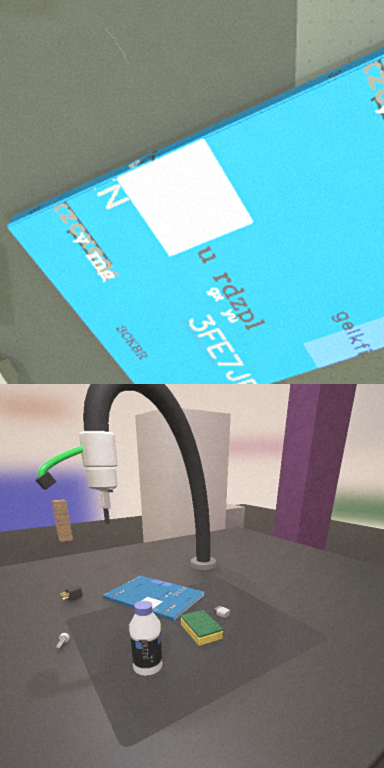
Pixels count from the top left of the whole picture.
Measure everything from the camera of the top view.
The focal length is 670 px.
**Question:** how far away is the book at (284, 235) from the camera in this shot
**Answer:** 34.3cm.

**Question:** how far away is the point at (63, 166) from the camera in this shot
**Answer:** 35.4cm.

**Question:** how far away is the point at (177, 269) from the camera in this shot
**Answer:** 36.4cm.

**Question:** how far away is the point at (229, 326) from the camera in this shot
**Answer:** 37.8cm.

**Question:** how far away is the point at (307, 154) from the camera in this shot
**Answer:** 31.9cm.

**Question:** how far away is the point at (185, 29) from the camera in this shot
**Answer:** 30.9cm.

